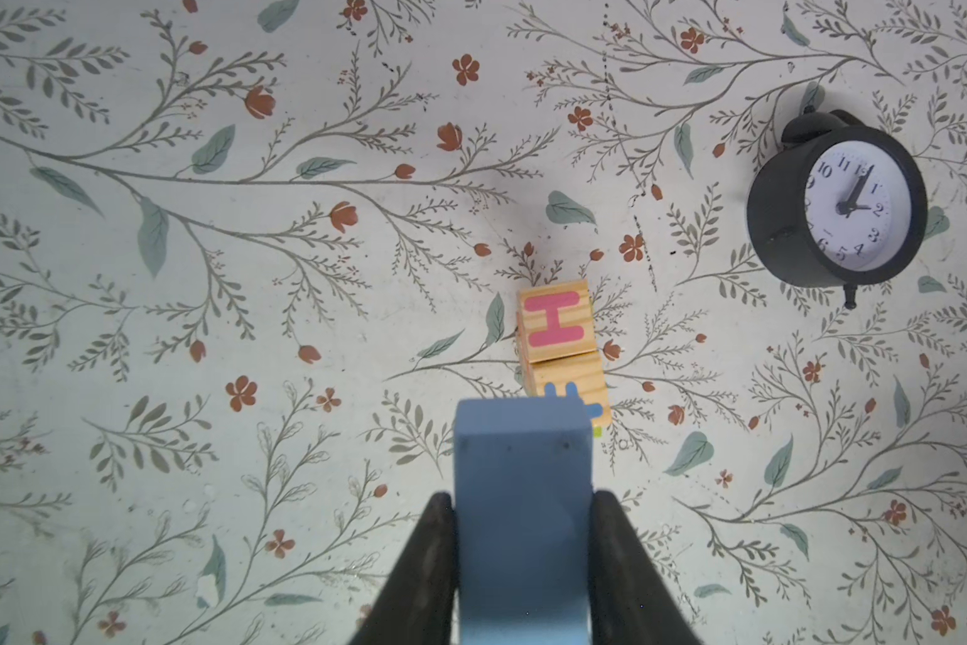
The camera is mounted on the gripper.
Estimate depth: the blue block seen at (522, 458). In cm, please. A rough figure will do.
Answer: 9 centimeters
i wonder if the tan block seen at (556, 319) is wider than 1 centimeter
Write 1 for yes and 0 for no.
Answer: 1
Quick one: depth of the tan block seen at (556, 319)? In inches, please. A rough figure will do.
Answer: 7 inches
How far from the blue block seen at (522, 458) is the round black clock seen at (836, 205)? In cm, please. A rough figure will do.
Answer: 26 centimeters
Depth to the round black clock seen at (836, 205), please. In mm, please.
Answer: 252 millimeters
